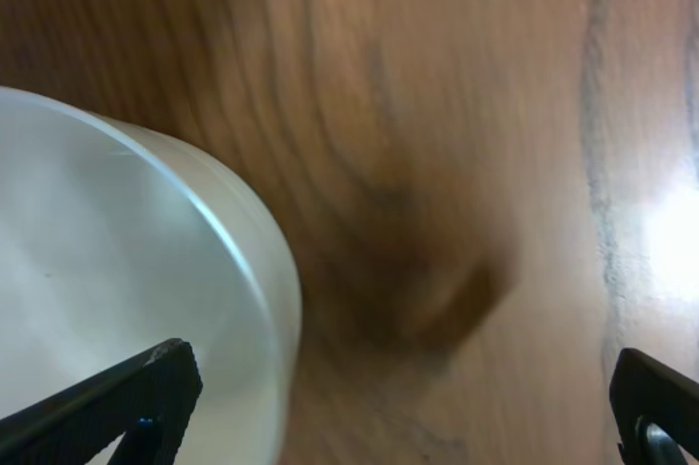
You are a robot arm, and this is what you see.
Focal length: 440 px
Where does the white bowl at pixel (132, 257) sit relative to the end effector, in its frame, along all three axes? 8.3 cm left / 0.5 cm up / 4.6 cm forward.
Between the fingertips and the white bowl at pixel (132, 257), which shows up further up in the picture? The white bowl at pixel (132, 257).
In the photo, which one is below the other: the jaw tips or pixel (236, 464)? Pixel (236, 464).
